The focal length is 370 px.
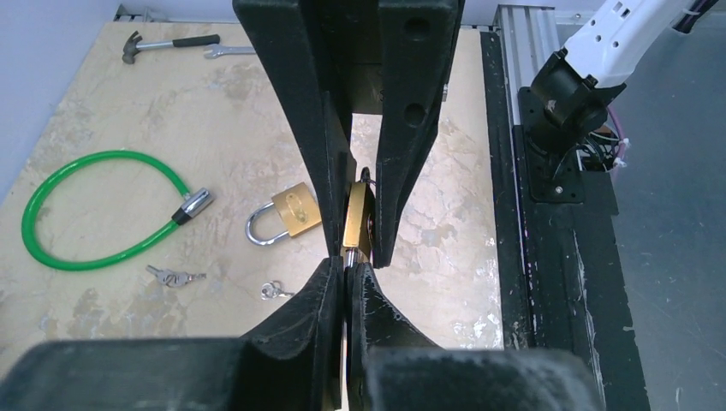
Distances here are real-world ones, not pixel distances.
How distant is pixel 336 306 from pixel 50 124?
2.386 ft

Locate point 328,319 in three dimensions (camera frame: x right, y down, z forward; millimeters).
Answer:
(-9, 26, 85)

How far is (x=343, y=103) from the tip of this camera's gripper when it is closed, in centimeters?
6.9

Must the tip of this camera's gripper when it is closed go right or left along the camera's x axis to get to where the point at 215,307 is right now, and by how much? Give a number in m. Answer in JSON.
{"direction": "left", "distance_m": 0.181}

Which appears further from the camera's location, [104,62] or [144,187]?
[104,62]

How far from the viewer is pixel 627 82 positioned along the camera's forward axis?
58.1 cm

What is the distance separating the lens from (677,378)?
0.399 meters

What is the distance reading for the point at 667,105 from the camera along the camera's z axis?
1.833ft

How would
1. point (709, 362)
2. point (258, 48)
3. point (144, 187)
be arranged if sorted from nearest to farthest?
point (258, 48), point (709, 362), point (144, 187)

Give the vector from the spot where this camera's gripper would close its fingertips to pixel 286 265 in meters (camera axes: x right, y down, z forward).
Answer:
(-0.098, 0.050, 0.329)

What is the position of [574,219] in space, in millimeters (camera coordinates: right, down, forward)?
(272, 17, 483)

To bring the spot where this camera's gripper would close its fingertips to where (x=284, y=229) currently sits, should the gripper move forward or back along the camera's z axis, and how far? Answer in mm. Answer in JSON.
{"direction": "forward", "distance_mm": 350}

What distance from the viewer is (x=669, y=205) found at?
1.601ft

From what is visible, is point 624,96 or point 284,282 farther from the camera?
point 624,96

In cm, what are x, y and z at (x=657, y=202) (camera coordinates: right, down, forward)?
(38.8, -0.6, 49.0)

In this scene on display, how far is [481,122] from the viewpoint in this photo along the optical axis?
56.5 cm

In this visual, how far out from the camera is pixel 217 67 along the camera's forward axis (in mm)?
635

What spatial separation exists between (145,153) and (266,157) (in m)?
0.190

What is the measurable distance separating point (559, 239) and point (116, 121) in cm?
68.8

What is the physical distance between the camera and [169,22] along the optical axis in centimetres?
69.5

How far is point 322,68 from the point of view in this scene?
132 millimetres

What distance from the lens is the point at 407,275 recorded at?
0.466 metres

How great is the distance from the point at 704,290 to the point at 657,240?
2.87 inches

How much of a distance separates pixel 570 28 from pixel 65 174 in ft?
2.804

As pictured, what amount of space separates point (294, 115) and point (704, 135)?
2.143 feet

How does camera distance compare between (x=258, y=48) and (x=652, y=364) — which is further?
(x=652, y=364)

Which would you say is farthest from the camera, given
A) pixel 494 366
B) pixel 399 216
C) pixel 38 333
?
pixel 38 333
